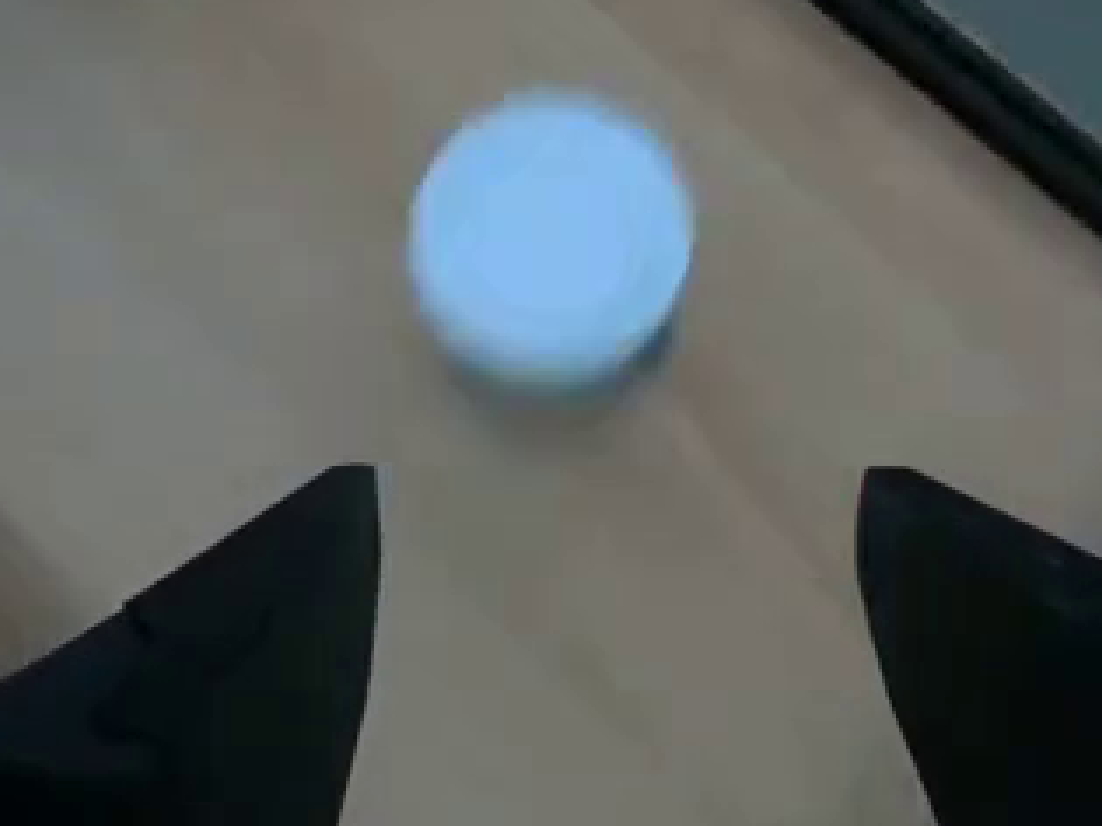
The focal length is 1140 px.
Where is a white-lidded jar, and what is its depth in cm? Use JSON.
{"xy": [554, 225], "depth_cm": 17.9}
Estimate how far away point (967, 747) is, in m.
0.085
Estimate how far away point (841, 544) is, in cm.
27.5
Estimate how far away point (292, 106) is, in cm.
29.4
